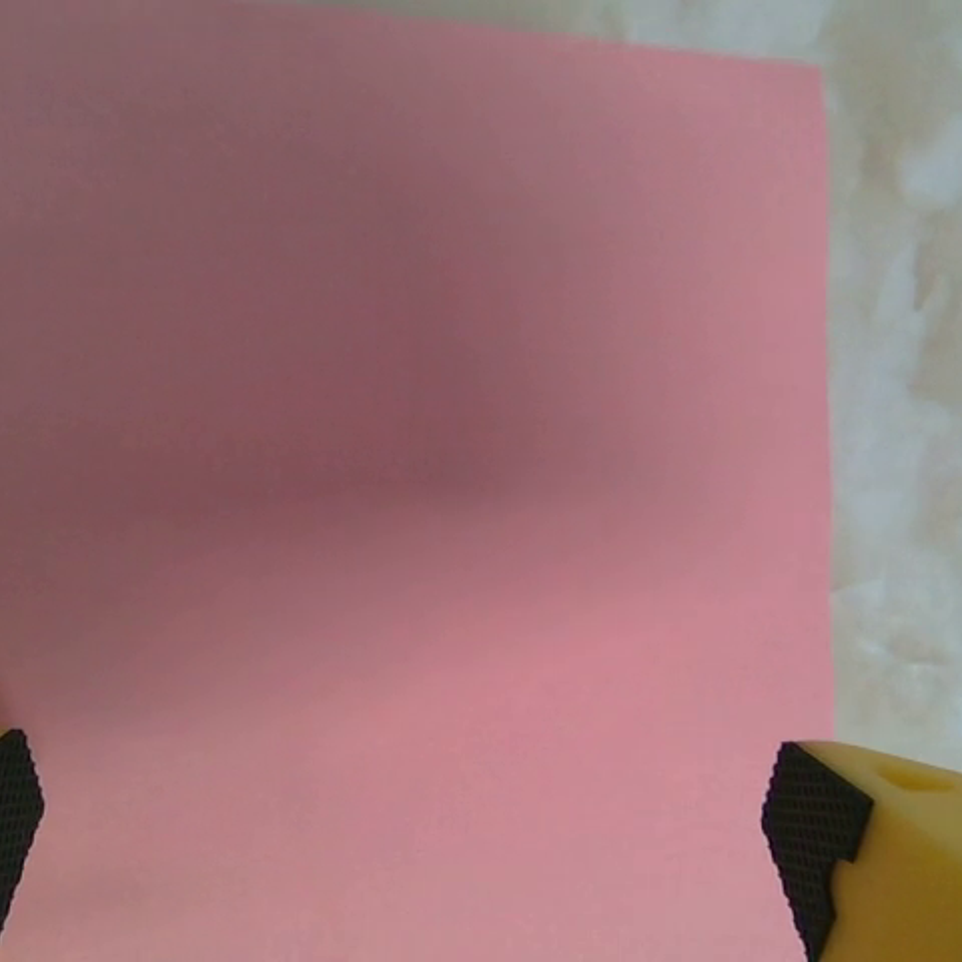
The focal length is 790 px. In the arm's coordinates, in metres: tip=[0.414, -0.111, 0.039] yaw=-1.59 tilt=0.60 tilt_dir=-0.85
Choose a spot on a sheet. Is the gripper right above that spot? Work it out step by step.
Sheet: pixel (369, 399)
Going straight down, the gripper lands at: (326, 710)
Error right in the picture ≈ 0.006 m
Error up in the picture ≈ 0.045 m
Picture right, in the arm's axes = (cos(yaw), sin(yaw)) = (cos(-1.59), sin(-1.59)) = (-0.019, -1.000)
Picture up, in the arm's axes = (-sin(yaw), cos(yaw)) = (1.000, -0.019)
Move = error right · picture right + error up · picture up = 0.006 · (-0.019, -1.000) + 0.045 · (1.000, -0.019) = (0.045, -0.007) m
Target = tip + move = (0.414, -0.111) + (0.045, -0.007) = (0.459, -0.118) m
Length of the move = √(0.045² + (-0.007)²) = 0.046 m
Lined up (within 0.02 m)? 0.046 ≥ 0.02, so no
